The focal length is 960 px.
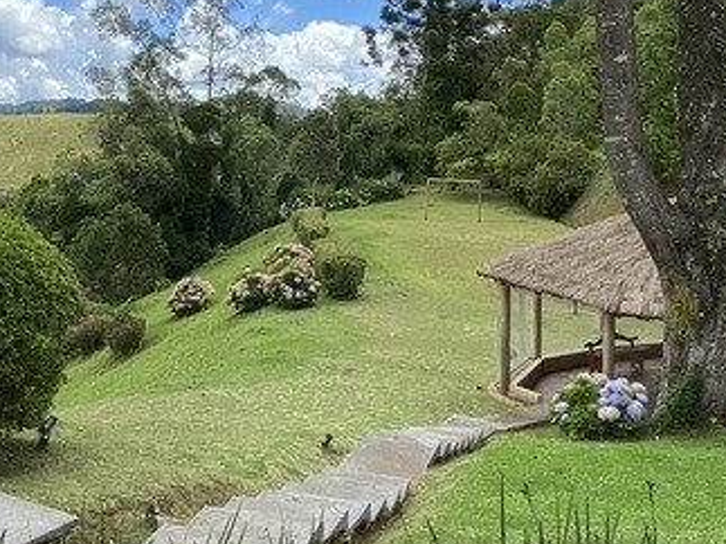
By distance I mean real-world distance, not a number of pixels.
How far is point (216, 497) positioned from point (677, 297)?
3995 millimetres

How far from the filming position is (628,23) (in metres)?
7.26

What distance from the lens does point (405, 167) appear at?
3900 cm

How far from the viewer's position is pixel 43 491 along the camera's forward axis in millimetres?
5408

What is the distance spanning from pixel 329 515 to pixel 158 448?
2613 millimetres

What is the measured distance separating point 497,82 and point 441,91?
2686 millimetres

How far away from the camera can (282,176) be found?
111ft

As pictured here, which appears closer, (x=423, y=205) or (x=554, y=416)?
(x=554, y=416)

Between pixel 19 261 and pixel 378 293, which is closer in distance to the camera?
pixel 19 261

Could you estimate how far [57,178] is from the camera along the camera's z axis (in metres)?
32.4

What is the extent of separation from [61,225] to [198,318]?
12.6m

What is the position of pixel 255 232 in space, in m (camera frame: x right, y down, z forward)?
(-3.80, -1.48, 33.03)

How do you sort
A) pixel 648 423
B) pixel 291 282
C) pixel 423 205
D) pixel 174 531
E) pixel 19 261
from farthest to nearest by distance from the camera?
pixel 423 205 > pixel 291 282 > pixel 648 423 > pixel 19 261 > pixel 174 531

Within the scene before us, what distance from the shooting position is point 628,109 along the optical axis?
7.38 m

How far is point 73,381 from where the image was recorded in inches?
708

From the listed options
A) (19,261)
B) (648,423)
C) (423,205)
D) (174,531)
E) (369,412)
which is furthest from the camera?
(423,205)

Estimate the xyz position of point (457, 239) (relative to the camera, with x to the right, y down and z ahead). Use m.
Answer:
(2.27, -0.93, 24.29)

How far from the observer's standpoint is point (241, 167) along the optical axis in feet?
104

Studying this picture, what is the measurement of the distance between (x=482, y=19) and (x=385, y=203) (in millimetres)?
13928

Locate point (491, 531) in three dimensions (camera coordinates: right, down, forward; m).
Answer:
(0.56, 1.15, 4.67)

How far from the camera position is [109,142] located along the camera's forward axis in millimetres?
31415

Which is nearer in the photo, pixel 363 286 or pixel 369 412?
pixel 369 412

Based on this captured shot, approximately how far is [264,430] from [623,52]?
13.6ft
